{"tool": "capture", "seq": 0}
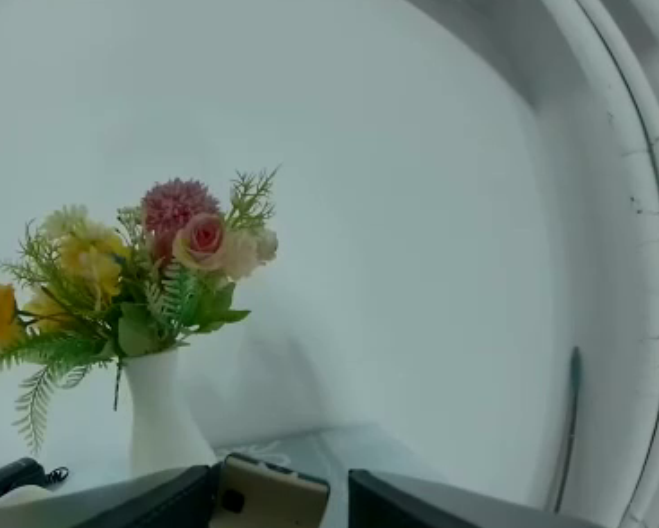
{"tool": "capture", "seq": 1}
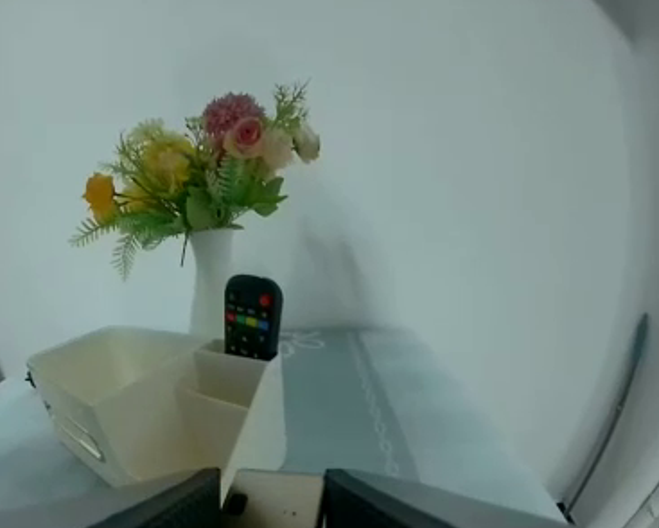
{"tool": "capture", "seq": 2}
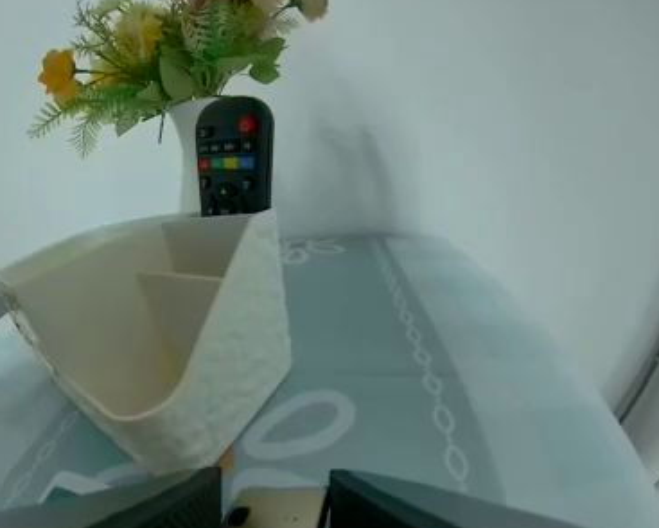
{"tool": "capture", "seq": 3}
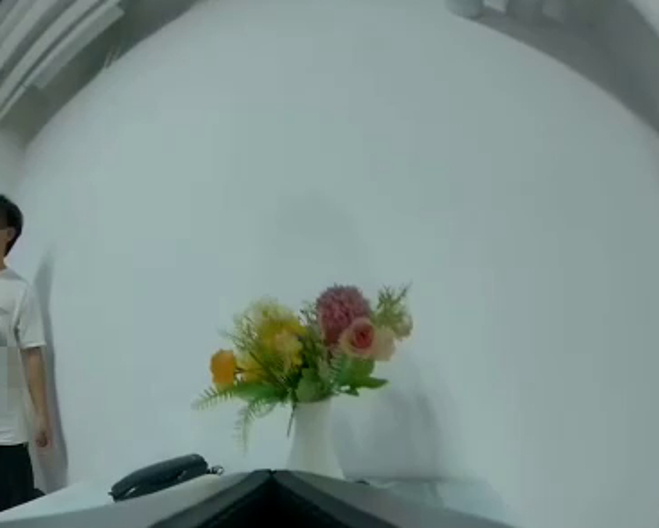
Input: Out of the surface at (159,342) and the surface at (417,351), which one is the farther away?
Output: The farther one is the surface at (159,342).
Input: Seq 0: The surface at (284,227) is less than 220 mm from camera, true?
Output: no
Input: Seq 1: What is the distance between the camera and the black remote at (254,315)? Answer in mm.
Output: Around 176 mm.
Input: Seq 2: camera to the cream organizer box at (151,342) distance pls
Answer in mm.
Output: Depth: 133 mm.
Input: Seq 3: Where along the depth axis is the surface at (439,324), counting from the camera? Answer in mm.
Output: I'd estimate 507 mm.
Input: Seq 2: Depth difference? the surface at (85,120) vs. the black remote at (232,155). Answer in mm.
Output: by 36 mm
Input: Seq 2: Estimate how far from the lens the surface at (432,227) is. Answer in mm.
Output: The surface at (432,227) sits about 467 mm away.
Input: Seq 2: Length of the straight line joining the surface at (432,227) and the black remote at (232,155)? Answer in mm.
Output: It's about 405 mm.
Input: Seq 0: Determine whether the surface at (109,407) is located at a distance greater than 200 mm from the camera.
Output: yes
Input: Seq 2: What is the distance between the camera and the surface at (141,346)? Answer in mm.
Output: Somewhere near 126 mm.
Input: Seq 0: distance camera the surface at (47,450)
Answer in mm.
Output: Estimated at 240 mm.
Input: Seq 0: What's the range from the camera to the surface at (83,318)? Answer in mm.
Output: Around 147 mm.
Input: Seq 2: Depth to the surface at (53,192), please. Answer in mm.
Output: 450 mm from the camera.
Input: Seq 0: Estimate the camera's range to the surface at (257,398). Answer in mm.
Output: Roughly 395 mm from the viewpoint.
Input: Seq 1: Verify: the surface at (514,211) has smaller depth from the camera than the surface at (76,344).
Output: no
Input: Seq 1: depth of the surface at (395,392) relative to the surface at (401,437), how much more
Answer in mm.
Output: The surface at (395,392) is farther by 79 mm.
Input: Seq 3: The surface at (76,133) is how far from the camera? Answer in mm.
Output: I'd estimate 1036 mm.
